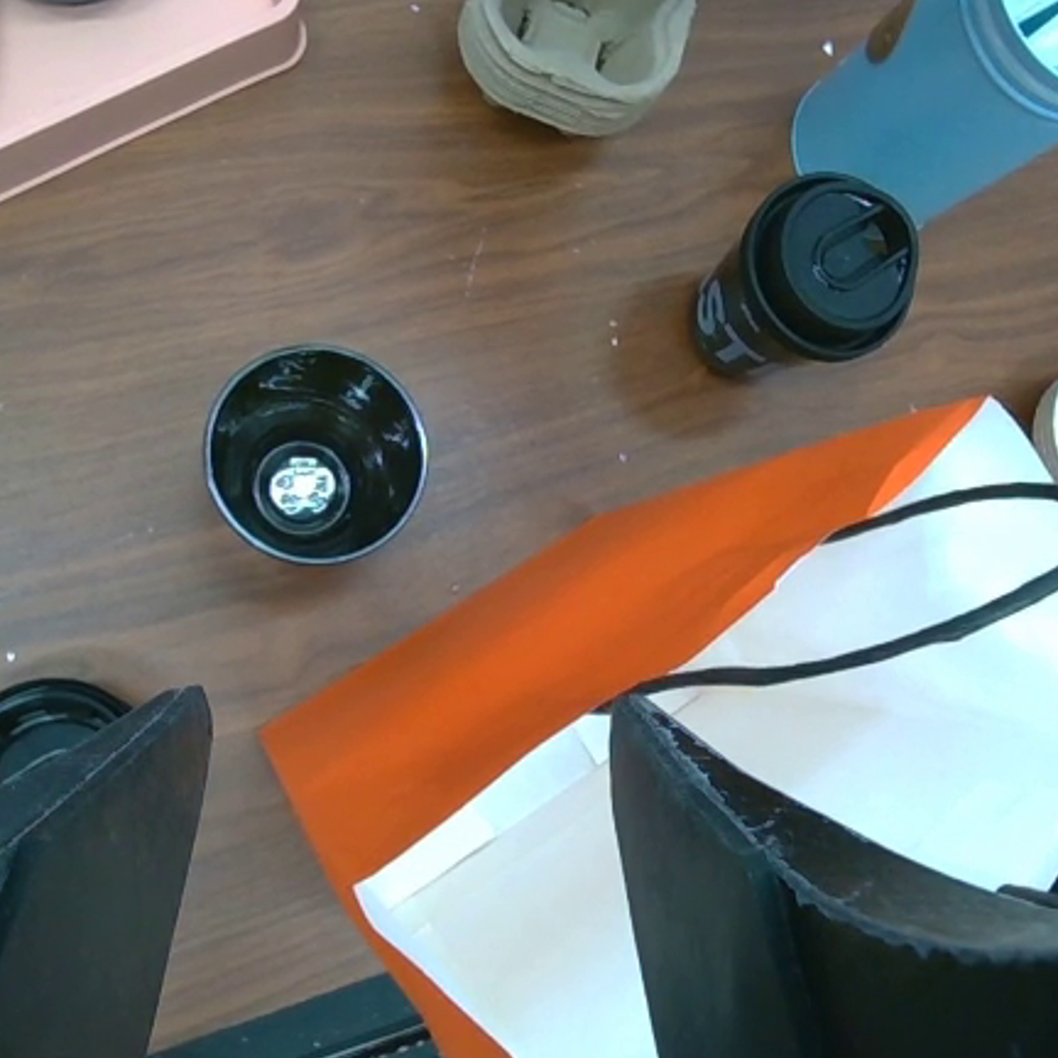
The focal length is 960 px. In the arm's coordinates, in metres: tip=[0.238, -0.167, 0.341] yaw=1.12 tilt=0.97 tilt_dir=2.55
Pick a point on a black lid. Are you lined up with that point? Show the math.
Black lid: at (37, 718)
Spot straight below the gripper: (292, 679)
Offset right in the image ≈ -0.110 m
Offset up in the image ≈ -0.016 m
Image right, in the arm's axes = (cos(yaw), sin(yaw)) = (cos(1.12), sin(1.12)) = (0.436, 0.900)
Image up, in the arm's axes = (-sin(yaw), cos(yaw)) = (-0.900, 0.436)
Move = offset right · image right + offset up · image up = -0.110 · (0.436, 0.900) + (-0.016) · (-0.900, 0.436) = (-0.034, -0.106) m
Goal = tip + move = (0.238, -0.167) + (-0.034, -0.106) = (0.204, -0.273) m
Length of the move = √((-0.034)² + (-0.106)²) = 0.111 m
Lined up (within 0.02 m)? 0.111 ≥ 0.02, so no
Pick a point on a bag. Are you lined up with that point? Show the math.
Bag: at (495, 877)
Spot straight below the gripper: (292, 679)
Offset right in the image ≈ 0.031 m
Offset up in the image ≈ -0.039 m
Image right, in the arm's axes = (cos(yaw), sin(yaw)) = (cos(1.12), sin(1.12)) = (0.436, 0.900)
Image up, in the arm's axes = (-sin(yaw), cos(yaw)) = (-0.900, 0.436)
Move = offset right · image right + offset up · image up = 0.031 · (0.436, 0.900) + (-0.039) · (-0.900, 0.436) = (0.049, 0.011) m
Goal = tip + move = (0.238, -0.167) + (0.049, 0.011) = (0.287, -0.156) m
Length of the move = √(0.049² + 0.011²) = 0.050 m
Lined up (within 0.02 m)? 0.050 ≥ 0.02, so no
